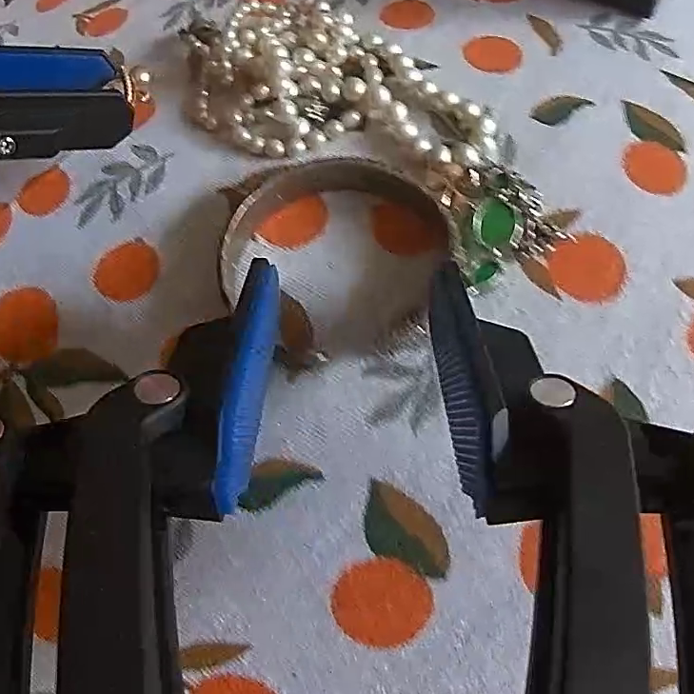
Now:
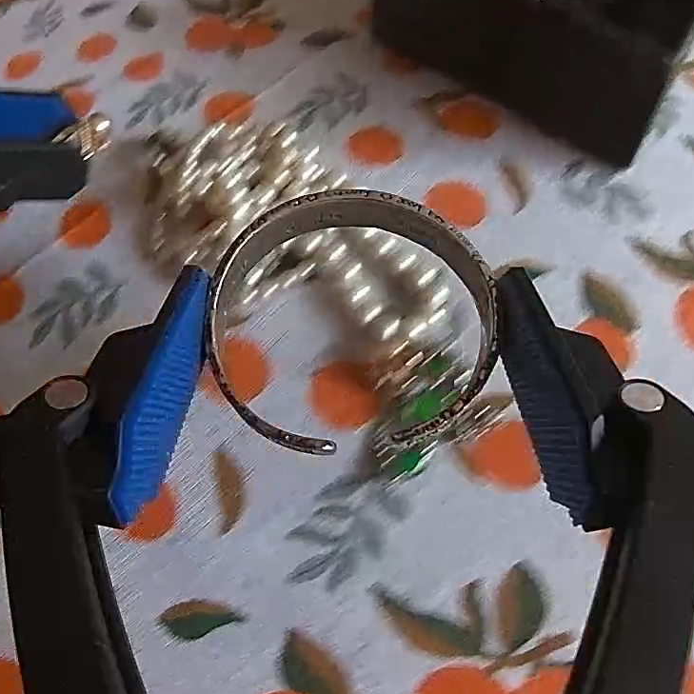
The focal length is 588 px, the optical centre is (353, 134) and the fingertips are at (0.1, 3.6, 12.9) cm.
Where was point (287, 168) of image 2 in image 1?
[324, 34]
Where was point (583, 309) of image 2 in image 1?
[628, 134]
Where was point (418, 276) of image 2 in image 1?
[467, 109]
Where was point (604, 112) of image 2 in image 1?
out of view
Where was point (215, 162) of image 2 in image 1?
[254, 32]
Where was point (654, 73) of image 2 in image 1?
out of view
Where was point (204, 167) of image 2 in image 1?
[243, 37]
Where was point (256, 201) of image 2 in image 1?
[297, 61]
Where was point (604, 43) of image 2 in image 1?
out of view
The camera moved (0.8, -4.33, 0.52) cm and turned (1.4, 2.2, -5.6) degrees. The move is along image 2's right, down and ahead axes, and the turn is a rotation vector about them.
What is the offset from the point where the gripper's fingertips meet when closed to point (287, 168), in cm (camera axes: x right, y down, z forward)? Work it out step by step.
In image 1: (324, 34)
Lens distortion: small
Without the rotation = (324, 34) rotated by (-1.4, -2.2, 5.6) degrees = (311, 45)
Parallax in y = 45 - 168 = -123 px
Pixels from centre = 45 - 134 = -89 px
Depth = (focal length * move down - pixels from centre * move ahead) / parallax = (588 * (-4.33) - (-89) * 0.52) / (-123) = (-2546.04 - (-46.28)) / (-123) = -2499.76 / (-123) = 20.3 cm
Right of the camera = (x - centre x) * depth / focal length = (287 - 353) * 20.3 / 588 = -2.3 cm
Down from the camera = (y - centre y) * depth / focal length = (168 - 134) * 20.3 / 588 = 1.2 cm
From the fingertips = (right, down, depth) - fingertips = (-2.3, 1.2, 20.3) - (0.1, 3.6, 12.9) = (-2.4, -2.4, 7.4) cm
Between the fingers? no
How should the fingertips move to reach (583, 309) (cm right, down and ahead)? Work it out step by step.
In image 1: (628, 134)
Lens distortion: too large to triangulate
Depth by eye ~ 17.0 cm
Right of the camera ~ 7.2 cm
Down from the camera ~ 5.5 cm
From the fingertips = (right, down, depth) - fingertips = (7.2, 5.5, 17.0) - (0.1, 3.6, 12.9) = (7.1, 1.9, 4.1) cm
Between the fingers? no
